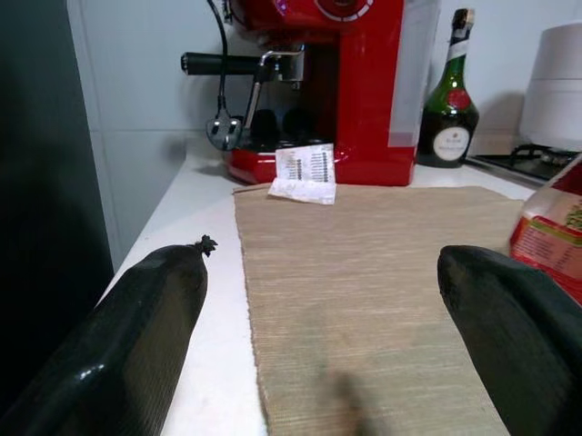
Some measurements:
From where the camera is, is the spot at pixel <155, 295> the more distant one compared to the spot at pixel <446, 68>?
No
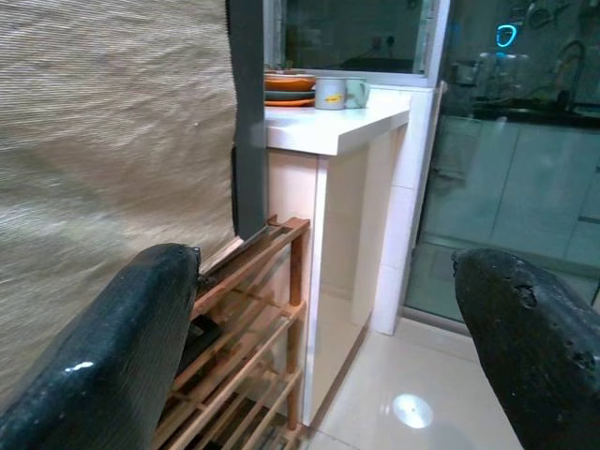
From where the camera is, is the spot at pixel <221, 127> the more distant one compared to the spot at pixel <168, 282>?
Yes
